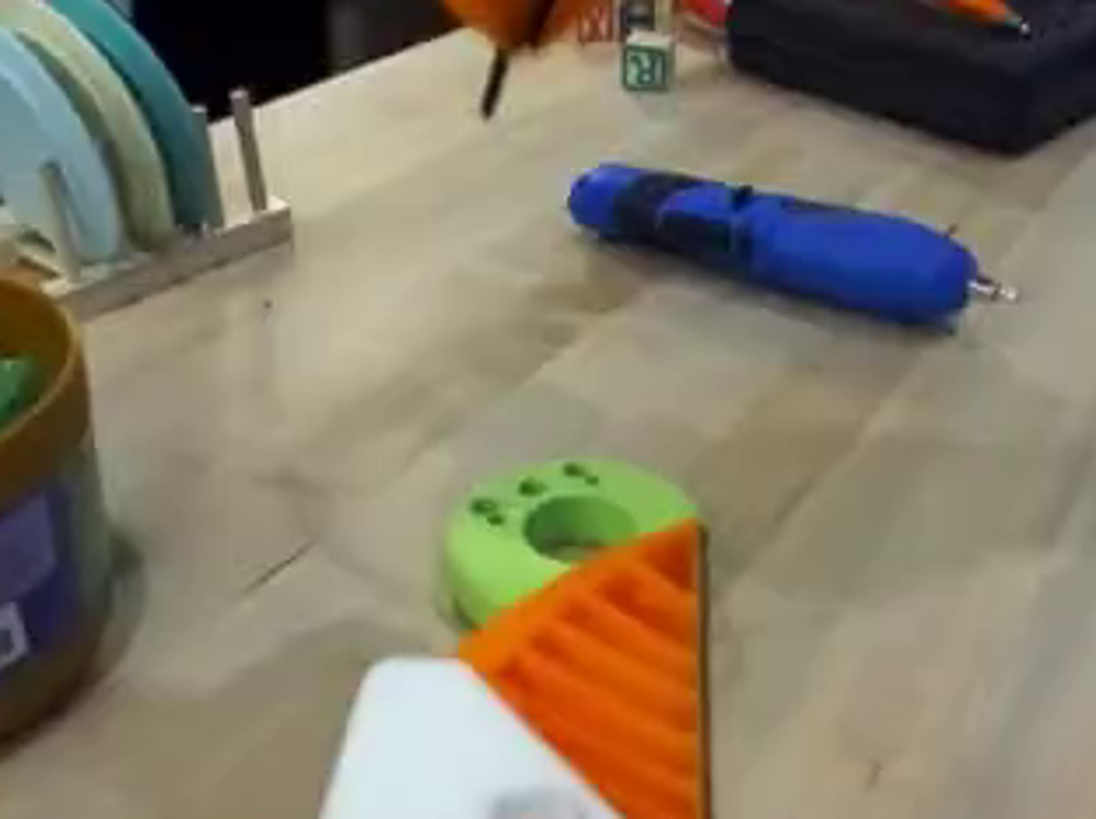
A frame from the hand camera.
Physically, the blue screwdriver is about 8.8 in in length.
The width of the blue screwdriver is 1.7 in.
